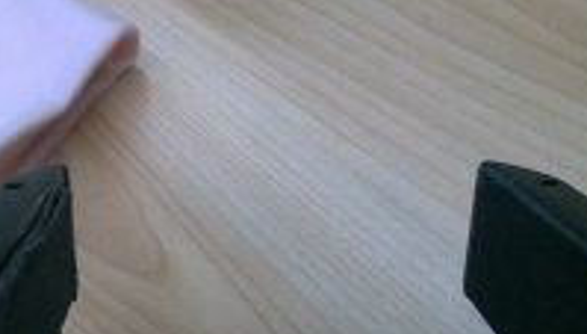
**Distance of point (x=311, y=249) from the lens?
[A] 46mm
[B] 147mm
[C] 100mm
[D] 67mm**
B

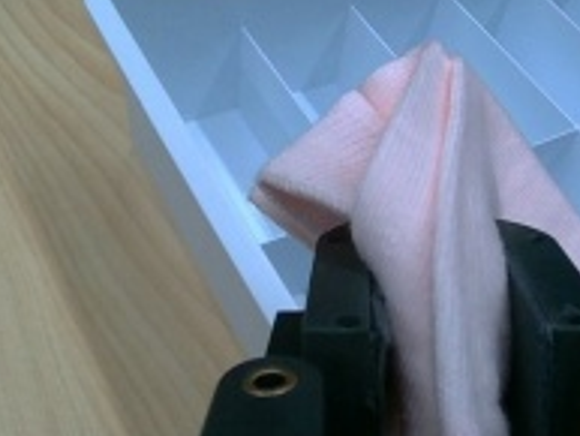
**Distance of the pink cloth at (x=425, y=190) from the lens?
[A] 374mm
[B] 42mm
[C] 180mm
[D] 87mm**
D

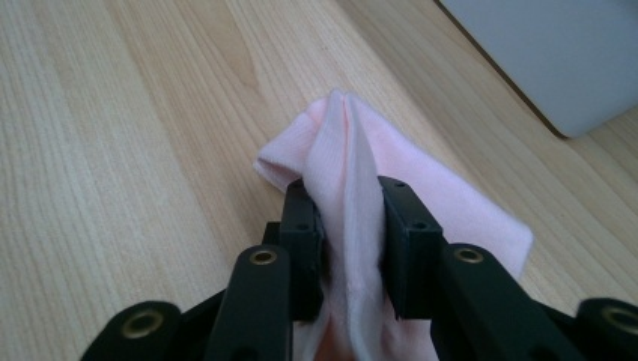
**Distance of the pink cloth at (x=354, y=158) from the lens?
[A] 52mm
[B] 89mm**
B

